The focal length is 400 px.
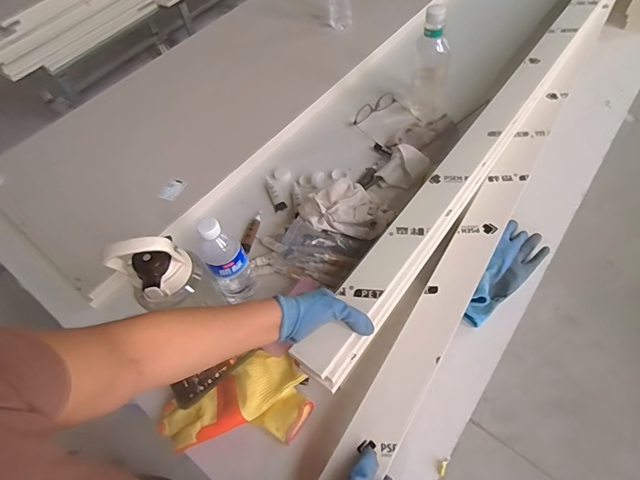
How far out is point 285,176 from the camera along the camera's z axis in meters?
0.94

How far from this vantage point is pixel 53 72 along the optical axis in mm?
2161

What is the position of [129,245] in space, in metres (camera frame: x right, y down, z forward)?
(-0.235, 0.007, 0.495)

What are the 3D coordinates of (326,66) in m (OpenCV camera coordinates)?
(0.025, -0.651, 1.513)

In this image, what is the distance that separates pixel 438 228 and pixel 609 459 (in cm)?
104.0

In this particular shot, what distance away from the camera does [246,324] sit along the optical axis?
489mm

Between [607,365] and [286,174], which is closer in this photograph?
[286,174]

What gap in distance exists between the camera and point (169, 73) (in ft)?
4.45

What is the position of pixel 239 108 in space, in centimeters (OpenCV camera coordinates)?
(-31.1, -51.1, 155.3)

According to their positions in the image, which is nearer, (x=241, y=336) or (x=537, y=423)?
(x=241, y=336)

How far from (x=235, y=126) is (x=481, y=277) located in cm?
122.1

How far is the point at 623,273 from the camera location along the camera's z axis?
1.54 meters

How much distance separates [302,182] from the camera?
91.5 centimetres

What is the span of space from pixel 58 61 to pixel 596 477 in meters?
2.90

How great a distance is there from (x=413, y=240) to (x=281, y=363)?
287mm

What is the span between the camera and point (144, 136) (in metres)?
1.40

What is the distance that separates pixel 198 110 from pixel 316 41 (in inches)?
19.29

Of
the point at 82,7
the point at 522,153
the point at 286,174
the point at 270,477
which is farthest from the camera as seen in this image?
the point at 82,7

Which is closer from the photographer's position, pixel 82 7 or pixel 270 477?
pixel 270 477

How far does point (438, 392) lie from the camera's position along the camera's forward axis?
2.072ft

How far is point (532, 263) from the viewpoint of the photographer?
0.72 m

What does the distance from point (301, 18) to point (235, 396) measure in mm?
1238

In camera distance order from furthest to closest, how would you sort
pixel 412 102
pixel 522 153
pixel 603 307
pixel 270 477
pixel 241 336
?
pixel 603 307 → pixel 412 102 → pixel 522 153 → pixel 270 477 → pixel 241 336
